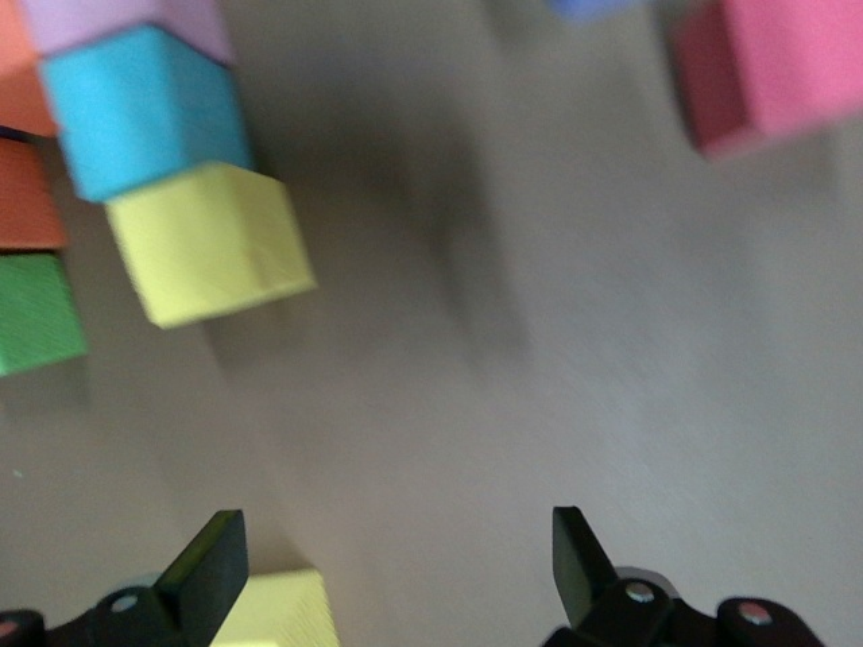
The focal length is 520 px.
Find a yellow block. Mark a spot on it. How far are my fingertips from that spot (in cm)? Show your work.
Where the fingertips would meet: at (400, 515), depth ~ 16.4 cm
Yellow block: at (208, 236), depth ~ 22.5 cm
Ahead = object depth - fingertip depth = 22.5 - 16.4 = 6.1 cm
Right of the fingertips ~ -8.7 cm
Down from the fingertips ~ -9.8 cm
Total distance = sqrt(ahead**2 + right**2 + down**2) = sqrt(6.1**2 + (-8.7)**2 + (-9.8)**2) = 14.5 cm
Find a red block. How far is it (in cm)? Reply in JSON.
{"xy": [31, 225], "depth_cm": 28.5}
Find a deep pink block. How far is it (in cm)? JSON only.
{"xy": [771, 68], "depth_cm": 19.1}
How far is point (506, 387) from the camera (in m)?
0.280
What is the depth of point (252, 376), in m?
0.300
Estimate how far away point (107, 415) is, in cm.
31.7
